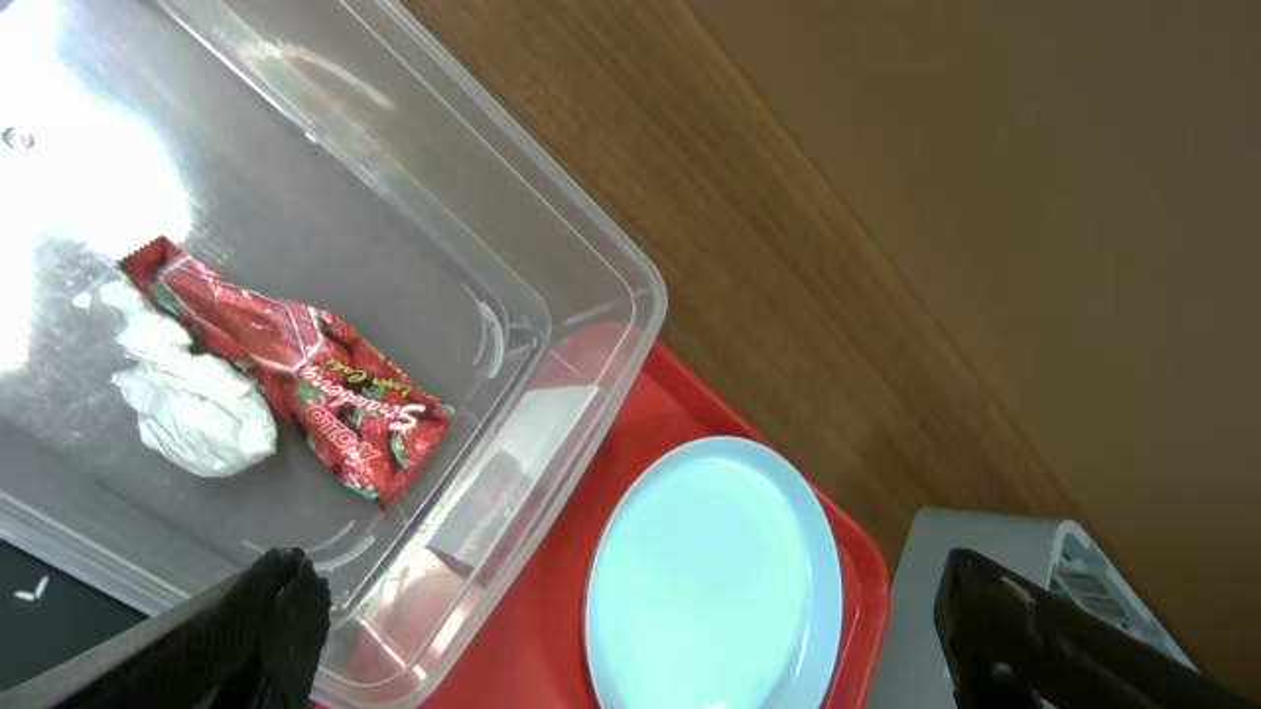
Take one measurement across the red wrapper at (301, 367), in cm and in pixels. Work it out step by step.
Real size ≈ 13.5 cm
Edge pixels: (149, 243), (421, 465)
Size in pixels = √((421 - 149)² + (465 - 243)²) = 351 px
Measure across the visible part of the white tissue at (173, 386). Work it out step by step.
Real size ≈ 3.3 cm
Edge pixels: (139, 430), (199, 354)
Size in pixels = √((199 - 139)² + (430 - 354)²) = 97 px
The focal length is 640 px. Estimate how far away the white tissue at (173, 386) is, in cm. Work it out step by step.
Distance from the camera = focal length × real size / size in pixels = 640 × 3.3 / 97 = 21.8 cm
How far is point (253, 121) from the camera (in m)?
0.28
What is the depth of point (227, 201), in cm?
27.0
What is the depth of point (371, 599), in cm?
26.9
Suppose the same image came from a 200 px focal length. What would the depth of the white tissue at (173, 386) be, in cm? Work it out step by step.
Distance from the camera = focal length × real size / size in pixels = 200 × 3.3 / 97 = 6.8 cm
